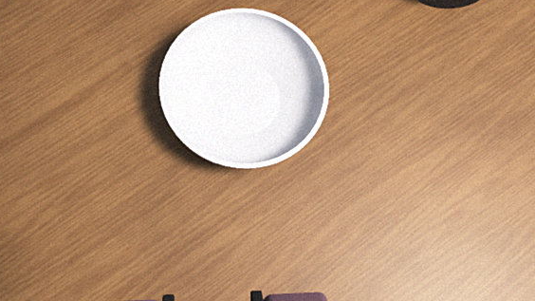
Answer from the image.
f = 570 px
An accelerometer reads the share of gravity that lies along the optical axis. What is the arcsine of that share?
74 deg
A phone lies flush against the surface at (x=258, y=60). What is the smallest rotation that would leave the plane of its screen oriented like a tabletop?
23 deg
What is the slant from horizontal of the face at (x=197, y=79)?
25 deg
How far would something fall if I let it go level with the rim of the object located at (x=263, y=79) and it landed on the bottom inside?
2.1cm
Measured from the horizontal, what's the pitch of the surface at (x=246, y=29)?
43 deg
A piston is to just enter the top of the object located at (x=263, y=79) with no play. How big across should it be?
8.8cm
